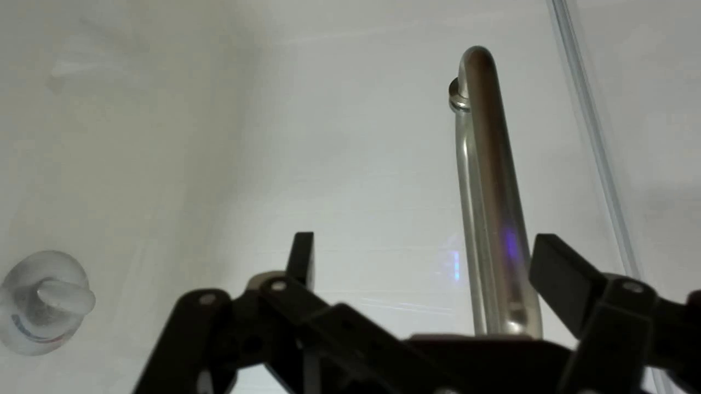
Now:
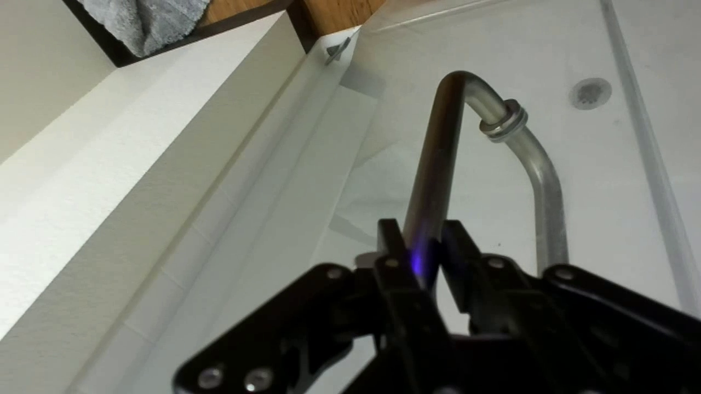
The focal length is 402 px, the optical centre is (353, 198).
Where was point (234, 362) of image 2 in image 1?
on the gripper
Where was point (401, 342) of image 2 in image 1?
on the gripper
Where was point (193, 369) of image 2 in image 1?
on the gripper
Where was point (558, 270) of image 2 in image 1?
on the gripper
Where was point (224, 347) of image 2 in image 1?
on the gripper
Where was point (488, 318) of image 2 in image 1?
on the gripper
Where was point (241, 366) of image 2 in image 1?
on the gripper
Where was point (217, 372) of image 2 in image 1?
on the gripper
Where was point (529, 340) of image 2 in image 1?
on the gripper
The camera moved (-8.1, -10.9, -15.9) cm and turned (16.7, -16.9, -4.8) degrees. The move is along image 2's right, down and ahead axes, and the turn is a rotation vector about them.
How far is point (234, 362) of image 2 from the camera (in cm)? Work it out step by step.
In image 1: it moves with the camera, so can't triangulate
Estimated depth: about 8.7 cm
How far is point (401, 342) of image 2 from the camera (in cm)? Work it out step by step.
In image 1: it moves with the camera, so can't triangulate
Estimated depth: about 8.6 cm
